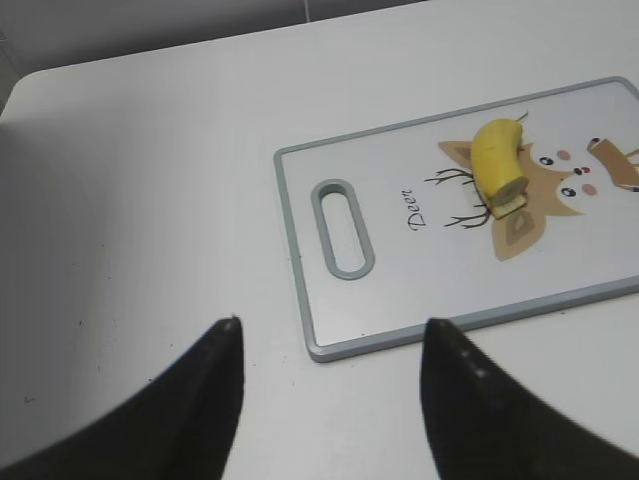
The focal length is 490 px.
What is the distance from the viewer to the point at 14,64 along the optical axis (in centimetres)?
62.0

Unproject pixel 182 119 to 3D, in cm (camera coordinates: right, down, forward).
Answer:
(-14.9, -11.3, 52.4)

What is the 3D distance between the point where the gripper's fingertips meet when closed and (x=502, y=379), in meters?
0.044

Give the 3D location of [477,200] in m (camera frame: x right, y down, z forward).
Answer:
(0.131, -0.021, 0.415)

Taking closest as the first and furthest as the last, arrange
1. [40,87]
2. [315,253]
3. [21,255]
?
[315,253]
[21,255]
[40,87]

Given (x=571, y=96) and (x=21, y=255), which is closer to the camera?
(x=21, y=255)

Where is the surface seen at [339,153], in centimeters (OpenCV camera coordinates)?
(1.7, -6.9, 46.6)

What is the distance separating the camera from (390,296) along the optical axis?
1.201 feet

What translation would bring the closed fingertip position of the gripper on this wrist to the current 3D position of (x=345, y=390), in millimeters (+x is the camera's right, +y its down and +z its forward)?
(14, 79, 212)

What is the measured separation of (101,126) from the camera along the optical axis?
0.527 m

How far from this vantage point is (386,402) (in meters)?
0.325

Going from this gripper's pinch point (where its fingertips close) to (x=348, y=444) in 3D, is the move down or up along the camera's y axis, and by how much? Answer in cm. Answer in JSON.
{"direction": "down", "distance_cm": 10.5}

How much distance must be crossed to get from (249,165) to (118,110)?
18.2 cm

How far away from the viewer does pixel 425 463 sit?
0.301 meters

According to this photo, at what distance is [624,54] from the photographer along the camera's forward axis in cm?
52.6

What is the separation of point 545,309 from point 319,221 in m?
0.186

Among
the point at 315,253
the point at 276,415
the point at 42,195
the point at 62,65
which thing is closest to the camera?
the point at 276,415

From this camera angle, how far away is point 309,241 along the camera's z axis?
15.98 inches

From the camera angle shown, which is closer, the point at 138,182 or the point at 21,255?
the point at 21,255

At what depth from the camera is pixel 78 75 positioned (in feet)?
1.936

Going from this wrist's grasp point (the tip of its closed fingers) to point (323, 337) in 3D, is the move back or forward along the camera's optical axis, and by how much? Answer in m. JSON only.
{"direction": "forward", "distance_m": 0.229}

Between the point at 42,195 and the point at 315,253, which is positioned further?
the point at 42,195

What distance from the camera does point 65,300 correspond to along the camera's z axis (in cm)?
39.4

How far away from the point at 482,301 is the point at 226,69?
39.5 centimetres

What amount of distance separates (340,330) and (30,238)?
0.291 meters

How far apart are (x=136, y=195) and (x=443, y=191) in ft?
0.924

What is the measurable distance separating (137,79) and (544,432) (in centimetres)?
59.7
